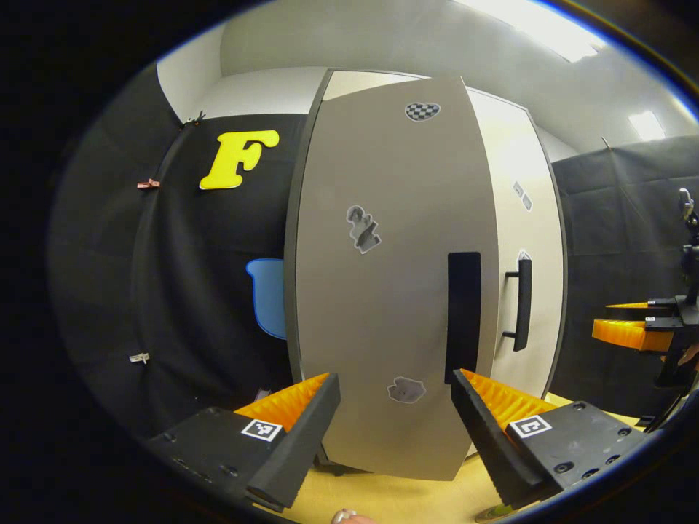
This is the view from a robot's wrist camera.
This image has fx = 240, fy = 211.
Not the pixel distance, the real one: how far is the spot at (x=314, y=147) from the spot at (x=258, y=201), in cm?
Between the spot at (x=314, y=147) and the spot at (x=258, y=201), the distance is 53.5 cm.
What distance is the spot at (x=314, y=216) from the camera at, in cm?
The distance from the camera to the spot at (x=314, y=216) comes out to 32.9 cm.
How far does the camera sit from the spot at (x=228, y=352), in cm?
In this image, the depth of the spot at (x=228, y=352) is roughly 75.1 cm.
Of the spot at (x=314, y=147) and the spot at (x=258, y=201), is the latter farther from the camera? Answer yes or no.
yes
